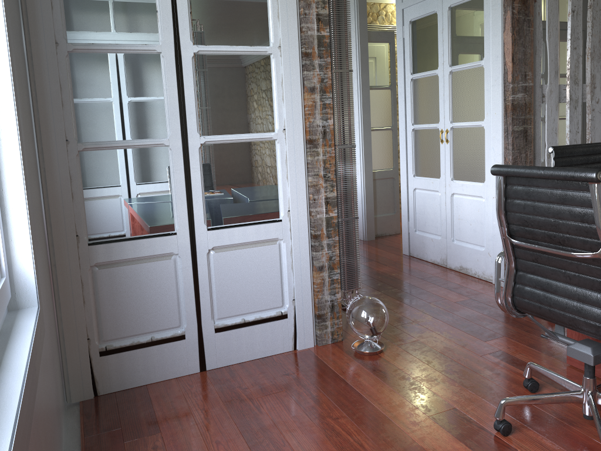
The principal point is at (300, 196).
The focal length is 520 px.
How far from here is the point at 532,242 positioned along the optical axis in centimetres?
188

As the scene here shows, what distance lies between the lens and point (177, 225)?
2520 millimetres

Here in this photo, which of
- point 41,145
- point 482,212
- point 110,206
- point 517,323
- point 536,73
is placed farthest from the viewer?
point 482,212

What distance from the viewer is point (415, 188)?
4592mm

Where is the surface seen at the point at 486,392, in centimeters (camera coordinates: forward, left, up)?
(229, -82, -86)

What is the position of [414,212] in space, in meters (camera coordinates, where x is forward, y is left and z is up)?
(4.64, -1.02, -0.14)

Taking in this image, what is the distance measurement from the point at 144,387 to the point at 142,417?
28 cm

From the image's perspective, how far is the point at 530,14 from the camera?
10.3ft

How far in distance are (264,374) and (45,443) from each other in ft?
4.18

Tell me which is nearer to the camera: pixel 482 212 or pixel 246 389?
pixel 246 389

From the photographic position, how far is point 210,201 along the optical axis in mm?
2584

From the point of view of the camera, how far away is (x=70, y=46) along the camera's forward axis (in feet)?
7.40

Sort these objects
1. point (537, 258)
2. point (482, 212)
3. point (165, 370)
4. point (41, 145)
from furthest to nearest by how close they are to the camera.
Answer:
1. point (482, 212)
2. point (165, 370)
3. point (41, 145)
4. point (537, 258)

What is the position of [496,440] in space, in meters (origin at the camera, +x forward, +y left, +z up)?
(1.94, -0.73, -0.91)

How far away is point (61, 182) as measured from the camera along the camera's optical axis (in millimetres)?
2282

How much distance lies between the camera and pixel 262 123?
8.71 ft

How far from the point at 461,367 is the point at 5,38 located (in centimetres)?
233

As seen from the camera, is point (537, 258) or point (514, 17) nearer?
point (537, 258)

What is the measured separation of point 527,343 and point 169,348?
6.11 feet

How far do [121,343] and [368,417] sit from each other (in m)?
1.20

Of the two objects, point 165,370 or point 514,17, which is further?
point 514,17

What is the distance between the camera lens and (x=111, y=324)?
244 centimetres

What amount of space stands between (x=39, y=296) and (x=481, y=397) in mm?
1807
